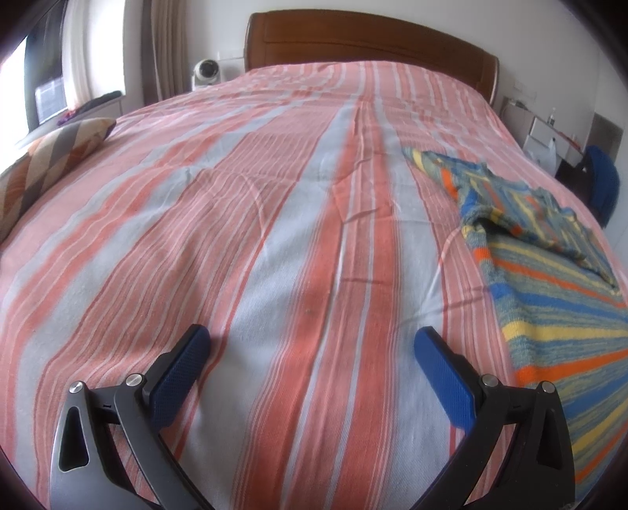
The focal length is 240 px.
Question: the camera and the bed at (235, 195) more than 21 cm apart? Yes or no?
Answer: No

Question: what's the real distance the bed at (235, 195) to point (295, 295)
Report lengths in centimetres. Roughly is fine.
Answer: 10 cm

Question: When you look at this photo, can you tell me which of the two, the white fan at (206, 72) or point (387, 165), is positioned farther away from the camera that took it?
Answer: The white fan at (206, 72)

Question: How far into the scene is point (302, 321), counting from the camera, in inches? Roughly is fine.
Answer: 4 in

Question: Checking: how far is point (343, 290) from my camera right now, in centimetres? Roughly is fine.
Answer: 12 cm

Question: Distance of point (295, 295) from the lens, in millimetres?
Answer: 111 mm

